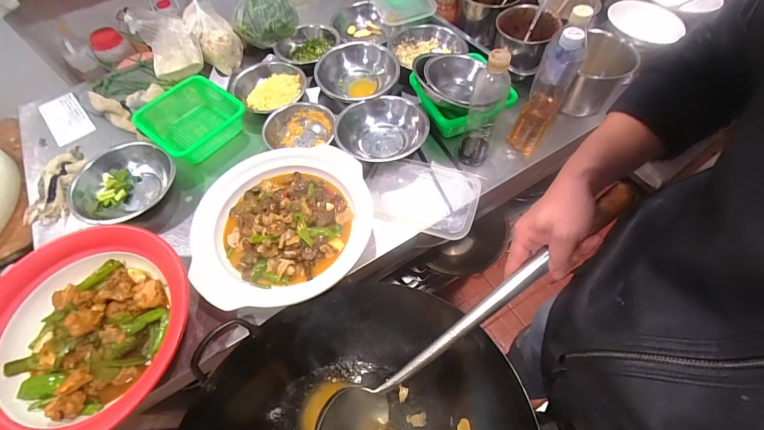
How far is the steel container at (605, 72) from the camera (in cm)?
71.3
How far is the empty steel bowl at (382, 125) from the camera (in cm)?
67.9
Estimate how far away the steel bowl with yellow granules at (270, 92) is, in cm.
76.5
